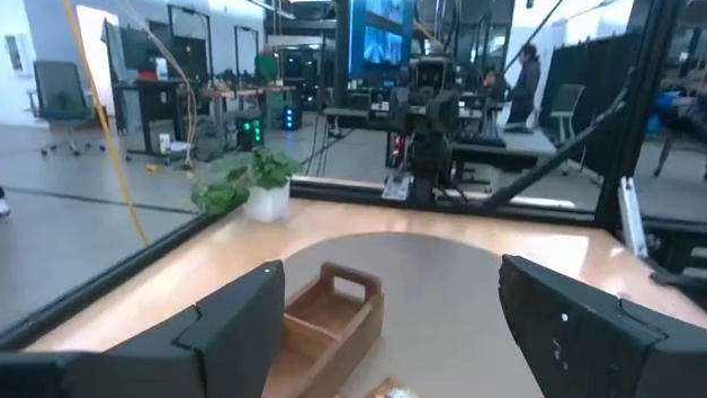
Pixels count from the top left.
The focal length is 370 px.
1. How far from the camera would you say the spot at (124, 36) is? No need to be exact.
Close to 3925 mm.
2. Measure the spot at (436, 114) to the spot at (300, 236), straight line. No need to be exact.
~288 mm
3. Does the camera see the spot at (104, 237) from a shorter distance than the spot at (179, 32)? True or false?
True
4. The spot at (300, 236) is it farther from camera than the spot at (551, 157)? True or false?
False
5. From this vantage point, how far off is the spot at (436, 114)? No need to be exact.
531 mm from the camera.
